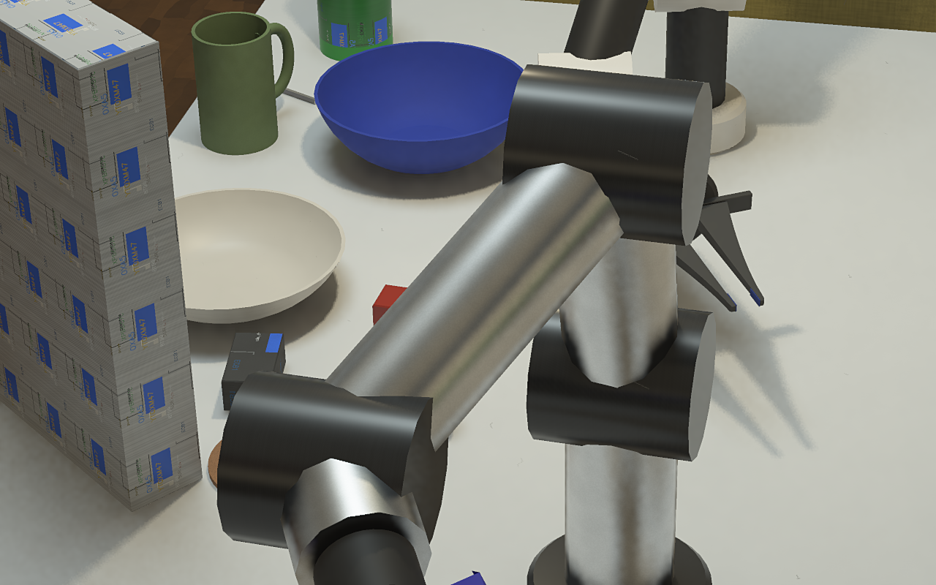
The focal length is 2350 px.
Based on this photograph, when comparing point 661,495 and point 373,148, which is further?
point 373,148

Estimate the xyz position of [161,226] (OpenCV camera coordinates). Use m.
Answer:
(-0.194, -0.042, 1.484)

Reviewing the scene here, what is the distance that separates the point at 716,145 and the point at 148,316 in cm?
62.9

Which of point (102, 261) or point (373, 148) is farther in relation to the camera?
point (373, 148)

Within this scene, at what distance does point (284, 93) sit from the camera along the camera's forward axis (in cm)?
208.0

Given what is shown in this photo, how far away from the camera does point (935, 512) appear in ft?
5.09

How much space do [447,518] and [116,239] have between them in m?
0.29

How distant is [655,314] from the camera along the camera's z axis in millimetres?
1291

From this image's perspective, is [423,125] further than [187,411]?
Yes

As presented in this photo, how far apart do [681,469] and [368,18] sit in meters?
0.67

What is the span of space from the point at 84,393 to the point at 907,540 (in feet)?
1.80

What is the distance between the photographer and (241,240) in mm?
1848

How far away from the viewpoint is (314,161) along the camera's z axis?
1975 millimetres

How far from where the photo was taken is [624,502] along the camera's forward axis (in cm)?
137.6

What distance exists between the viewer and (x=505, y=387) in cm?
168.5

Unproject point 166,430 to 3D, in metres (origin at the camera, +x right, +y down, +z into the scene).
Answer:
(-0.200, 0.091, 1.558)

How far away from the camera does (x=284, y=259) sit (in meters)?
1.83
